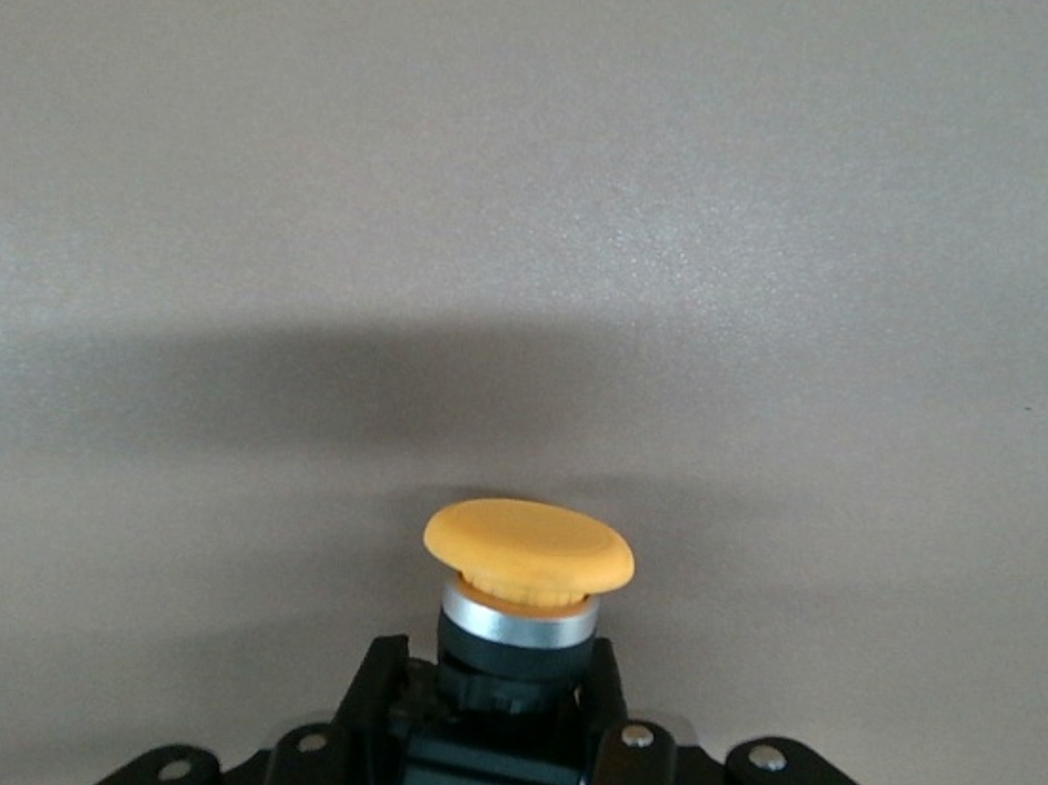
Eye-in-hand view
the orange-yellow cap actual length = 3.8 centimeters.
